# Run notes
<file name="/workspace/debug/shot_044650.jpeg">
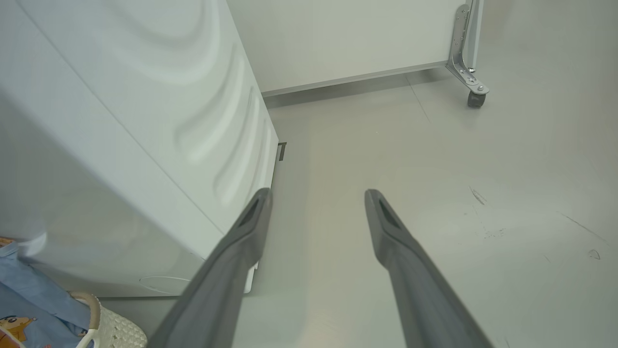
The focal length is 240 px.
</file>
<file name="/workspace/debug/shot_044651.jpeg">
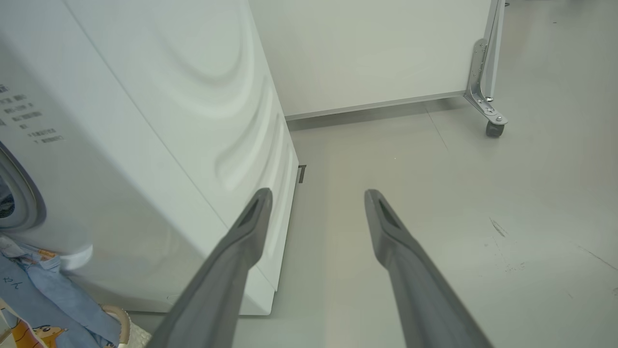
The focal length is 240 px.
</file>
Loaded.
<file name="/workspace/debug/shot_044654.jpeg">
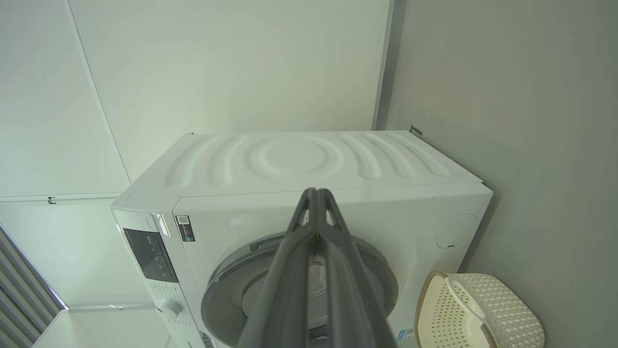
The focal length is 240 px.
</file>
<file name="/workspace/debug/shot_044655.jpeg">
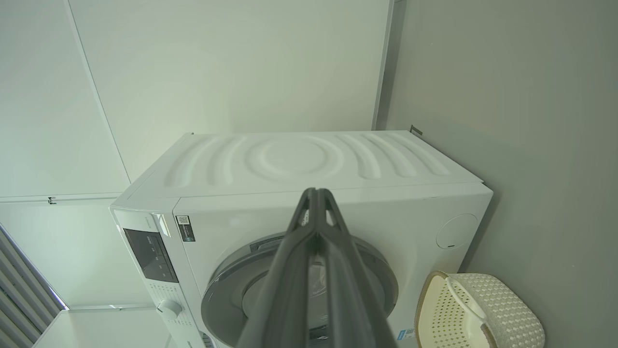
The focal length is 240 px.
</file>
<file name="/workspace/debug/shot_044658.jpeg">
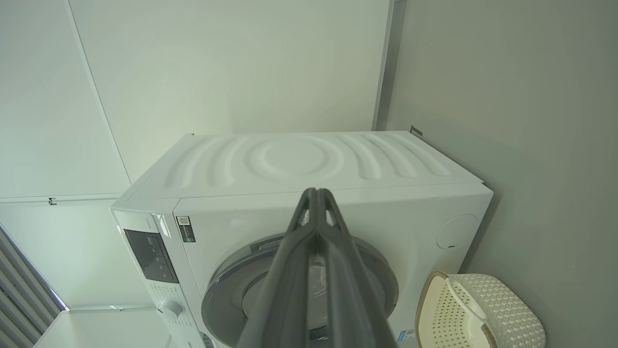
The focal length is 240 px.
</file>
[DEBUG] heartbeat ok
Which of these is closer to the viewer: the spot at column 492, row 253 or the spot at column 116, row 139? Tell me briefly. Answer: That would be the spot at column 492, row 253.
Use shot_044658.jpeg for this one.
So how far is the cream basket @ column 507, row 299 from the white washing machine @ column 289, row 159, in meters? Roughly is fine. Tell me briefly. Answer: Best guess: 0.55 metres.
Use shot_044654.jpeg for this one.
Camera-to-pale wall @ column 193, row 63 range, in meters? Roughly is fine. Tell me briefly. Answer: Roughly 0.84 metres.
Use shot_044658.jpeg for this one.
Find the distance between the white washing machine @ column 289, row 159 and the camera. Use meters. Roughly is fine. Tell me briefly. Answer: Roughly 0.60 metres.
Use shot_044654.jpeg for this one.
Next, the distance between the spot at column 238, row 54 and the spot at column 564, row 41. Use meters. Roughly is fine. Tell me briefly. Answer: Just about 0.84 metres.
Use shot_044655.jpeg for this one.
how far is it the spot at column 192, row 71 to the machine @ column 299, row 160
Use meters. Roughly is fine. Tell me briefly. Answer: I get 0.57 metres.
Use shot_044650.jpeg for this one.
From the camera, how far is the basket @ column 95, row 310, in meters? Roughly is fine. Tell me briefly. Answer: Close to 0.31 metres.
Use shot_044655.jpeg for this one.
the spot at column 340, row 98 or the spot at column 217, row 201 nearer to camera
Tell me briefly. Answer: The spot at column 217, row 201 is closer.
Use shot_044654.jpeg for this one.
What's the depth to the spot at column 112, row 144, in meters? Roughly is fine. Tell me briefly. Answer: Close to 0.93 metres.
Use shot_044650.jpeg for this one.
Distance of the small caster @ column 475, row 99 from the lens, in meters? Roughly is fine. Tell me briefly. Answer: 0.63 metres from the camera.
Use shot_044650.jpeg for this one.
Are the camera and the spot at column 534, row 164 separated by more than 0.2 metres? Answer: yes
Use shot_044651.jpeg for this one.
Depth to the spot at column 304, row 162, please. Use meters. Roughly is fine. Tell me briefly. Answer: Somewhere near 0.75 metres.
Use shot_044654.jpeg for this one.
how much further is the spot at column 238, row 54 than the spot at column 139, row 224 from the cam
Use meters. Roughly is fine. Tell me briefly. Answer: About 0.43 metres.
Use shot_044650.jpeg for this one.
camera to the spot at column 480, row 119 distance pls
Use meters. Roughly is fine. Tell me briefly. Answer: Estimated at 0.61 metres.
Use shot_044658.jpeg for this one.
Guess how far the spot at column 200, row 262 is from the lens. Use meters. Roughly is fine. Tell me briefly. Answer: I'd say 0.46 metres.
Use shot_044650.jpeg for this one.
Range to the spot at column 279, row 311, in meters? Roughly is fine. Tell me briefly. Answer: Depth: 0.40 metres.
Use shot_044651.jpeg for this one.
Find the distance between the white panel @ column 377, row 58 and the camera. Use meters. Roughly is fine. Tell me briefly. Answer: Looks like 0.67 metres.
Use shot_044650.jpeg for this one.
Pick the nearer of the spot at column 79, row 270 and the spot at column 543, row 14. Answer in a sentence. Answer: It looks like the spot at column 79, row 270 is nearer.
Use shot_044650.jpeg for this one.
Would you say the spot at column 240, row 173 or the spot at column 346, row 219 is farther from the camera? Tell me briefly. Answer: The spot at column 346, row 219 is farther.
